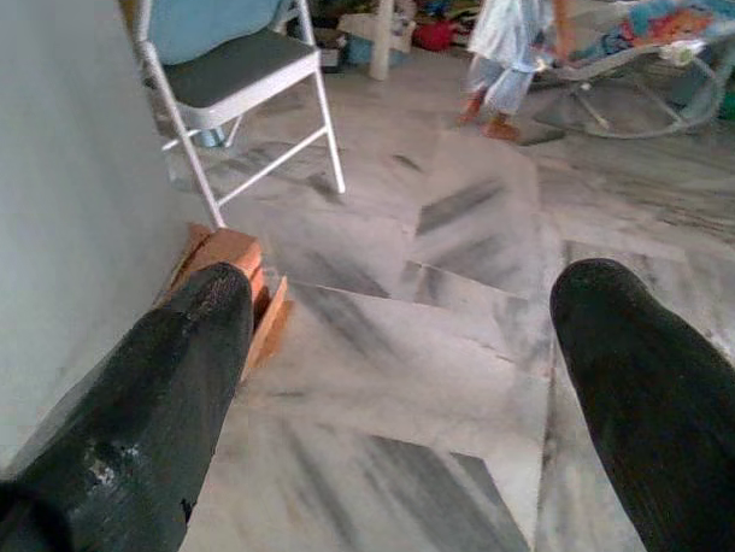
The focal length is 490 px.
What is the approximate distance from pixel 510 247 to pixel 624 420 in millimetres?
1165

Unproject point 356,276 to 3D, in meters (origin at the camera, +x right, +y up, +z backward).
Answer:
(-0.027, -0.001, -1.104)

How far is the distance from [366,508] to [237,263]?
0.455 metres

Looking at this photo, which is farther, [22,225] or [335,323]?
[335,323]

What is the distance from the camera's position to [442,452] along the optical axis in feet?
2.768

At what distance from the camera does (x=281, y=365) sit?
3.082ft

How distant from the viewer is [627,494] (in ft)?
0.254

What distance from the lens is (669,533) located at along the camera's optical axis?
0.224 feet

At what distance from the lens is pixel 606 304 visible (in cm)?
8.5

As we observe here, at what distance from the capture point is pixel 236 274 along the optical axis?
9.9cm

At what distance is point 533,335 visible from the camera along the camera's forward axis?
3.330ft

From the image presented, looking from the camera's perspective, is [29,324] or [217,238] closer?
[29,324]

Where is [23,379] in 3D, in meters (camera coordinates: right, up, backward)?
(-0.342, -0.102, -0.485)

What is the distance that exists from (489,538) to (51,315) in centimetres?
68.1

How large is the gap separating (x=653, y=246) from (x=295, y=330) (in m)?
0.914

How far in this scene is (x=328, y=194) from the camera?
1.304m

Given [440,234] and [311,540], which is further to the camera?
[440,234]
